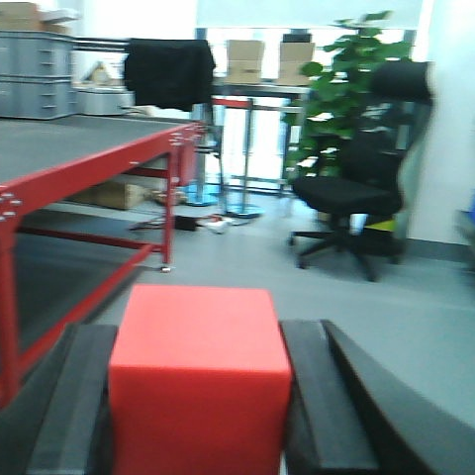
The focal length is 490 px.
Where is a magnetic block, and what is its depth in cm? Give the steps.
Pixel: (199, 368)
Edges: (109, 380), (290, 380)
Span in pixels = 290 − 109 = 181 px
Physical span ≈ 3.2 cm
Depth = focal length × physical span / span in pixels = 490 × 3.2 / 181 = 8.7 cm
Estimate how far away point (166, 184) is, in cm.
250.3
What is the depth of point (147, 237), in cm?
318.0
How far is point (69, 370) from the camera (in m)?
0.089
